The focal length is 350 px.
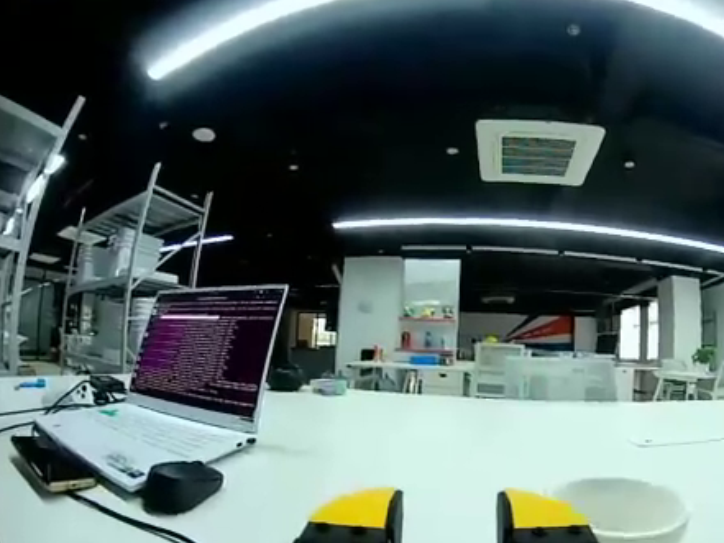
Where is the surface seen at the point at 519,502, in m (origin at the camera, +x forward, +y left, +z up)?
(0.079, -0.045, -0.069)

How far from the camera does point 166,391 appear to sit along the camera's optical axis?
0.531 meters

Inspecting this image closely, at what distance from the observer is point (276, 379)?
107.0 cm

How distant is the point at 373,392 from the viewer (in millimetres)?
1130

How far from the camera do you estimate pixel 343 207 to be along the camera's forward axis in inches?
165.16

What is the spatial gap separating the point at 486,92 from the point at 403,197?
183.9 centimetres

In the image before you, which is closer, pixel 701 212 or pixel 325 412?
pixel 325 412

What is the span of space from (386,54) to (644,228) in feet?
11.865

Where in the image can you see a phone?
(53, 466)

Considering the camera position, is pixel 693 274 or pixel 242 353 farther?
pixel 693 274

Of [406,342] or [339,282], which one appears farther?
[339,282]

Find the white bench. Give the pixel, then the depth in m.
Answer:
[430, 451], 0.465 m

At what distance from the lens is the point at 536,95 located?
1955 mm

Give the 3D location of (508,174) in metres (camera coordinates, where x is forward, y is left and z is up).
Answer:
(2.746, -1.211, 0.884)

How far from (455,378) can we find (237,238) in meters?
4.064

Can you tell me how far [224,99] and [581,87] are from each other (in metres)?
2.551

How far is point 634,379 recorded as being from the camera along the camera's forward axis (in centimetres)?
415.9

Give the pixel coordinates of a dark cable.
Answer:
(138, 524)

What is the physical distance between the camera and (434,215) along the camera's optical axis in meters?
4.143

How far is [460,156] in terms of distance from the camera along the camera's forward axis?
2.879 m
